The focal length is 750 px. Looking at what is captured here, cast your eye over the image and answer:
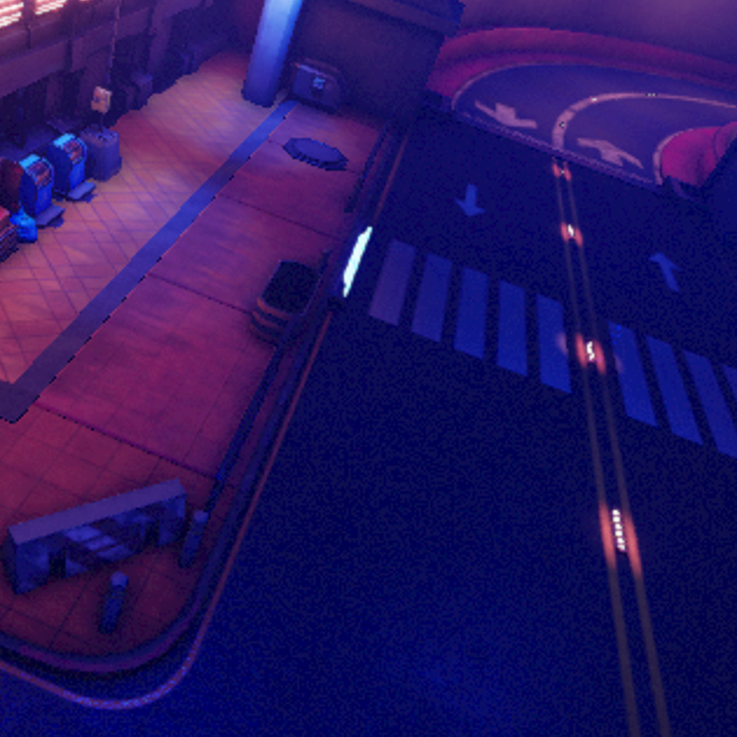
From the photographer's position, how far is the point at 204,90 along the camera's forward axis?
2589 centimetres

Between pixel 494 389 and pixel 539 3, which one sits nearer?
pixel 494 389

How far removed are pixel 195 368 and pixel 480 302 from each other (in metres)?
9.23

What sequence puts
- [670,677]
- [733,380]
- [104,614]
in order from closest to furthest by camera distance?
[104,614], [670,677], [733,380]

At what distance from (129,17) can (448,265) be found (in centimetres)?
1103

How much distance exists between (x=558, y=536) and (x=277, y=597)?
228 inches

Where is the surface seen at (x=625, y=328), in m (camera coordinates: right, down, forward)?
(6.75, -1.04, 22.38)

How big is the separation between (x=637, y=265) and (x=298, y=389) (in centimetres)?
1584

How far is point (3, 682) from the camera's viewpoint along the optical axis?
8173 millimetres

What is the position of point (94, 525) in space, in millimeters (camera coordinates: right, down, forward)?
(-3611, 2064, 9251)

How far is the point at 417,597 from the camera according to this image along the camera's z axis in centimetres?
1180

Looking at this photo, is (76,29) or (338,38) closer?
(76,29)

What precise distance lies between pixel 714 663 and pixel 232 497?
323 inches

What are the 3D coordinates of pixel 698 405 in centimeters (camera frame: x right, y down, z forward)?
(776, 97, 2020)

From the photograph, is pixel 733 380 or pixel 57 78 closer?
pixel 57 78

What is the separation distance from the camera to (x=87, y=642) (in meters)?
8.80

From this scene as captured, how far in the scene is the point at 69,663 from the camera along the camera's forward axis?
27.9 ft

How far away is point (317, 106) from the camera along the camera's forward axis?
28117mm

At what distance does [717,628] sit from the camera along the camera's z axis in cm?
1391

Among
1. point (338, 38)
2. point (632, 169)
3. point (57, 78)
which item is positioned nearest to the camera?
point (57, 78)

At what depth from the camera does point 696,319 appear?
24608mm

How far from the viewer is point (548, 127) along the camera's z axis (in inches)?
1472

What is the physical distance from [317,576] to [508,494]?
4759mm
